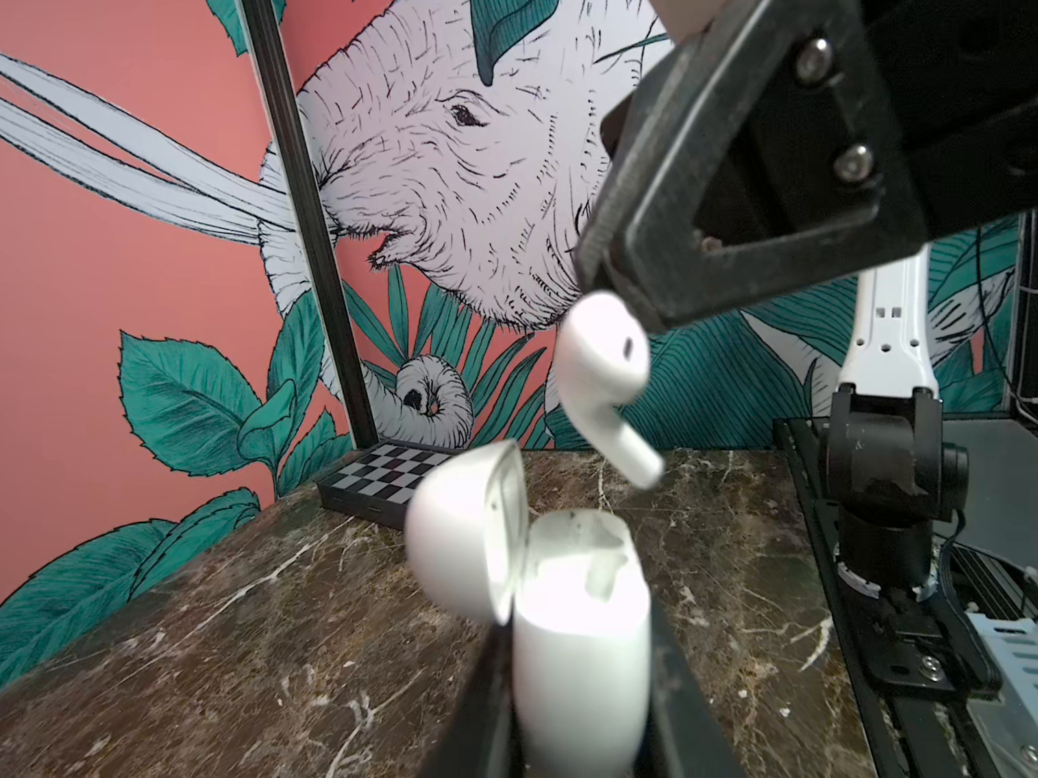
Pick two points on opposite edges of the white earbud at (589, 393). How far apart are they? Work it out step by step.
Physical size: about 1.5 cm
Edges: (558, 397), (645, 387)
Size in the image = sqrt((645 - 558)^2 + (397 - 387)^2) = 88 px
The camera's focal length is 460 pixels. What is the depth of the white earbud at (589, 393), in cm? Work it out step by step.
Depth = focal length * physical size / size in the image = 460 * 1.5 / 88 = 7.8 cm
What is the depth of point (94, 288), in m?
0.534
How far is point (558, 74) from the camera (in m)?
0.636
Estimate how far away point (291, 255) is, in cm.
77.8
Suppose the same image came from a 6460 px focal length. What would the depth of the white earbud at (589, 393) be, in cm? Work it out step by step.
Depth = focal length * physical size / size in the image = 6460 * 1.5 / 88 = 110.1 cm
